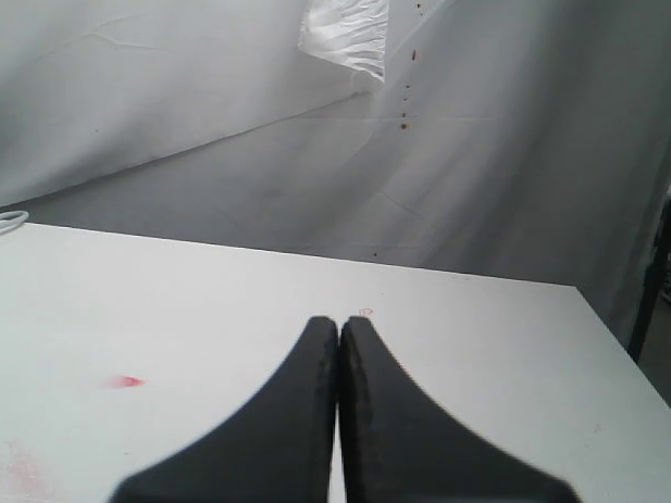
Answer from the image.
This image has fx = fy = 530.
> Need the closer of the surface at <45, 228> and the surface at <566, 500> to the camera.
The closer one is the surface at <566, 500>.
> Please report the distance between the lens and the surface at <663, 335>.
Estimated at 945 millimeters.
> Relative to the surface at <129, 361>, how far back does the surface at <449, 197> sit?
502 millimeters more distance.
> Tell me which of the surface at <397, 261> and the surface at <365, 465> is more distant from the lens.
The surface at <397, 261> is deeper.
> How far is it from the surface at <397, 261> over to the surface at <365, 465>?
Around 967 millimeters.
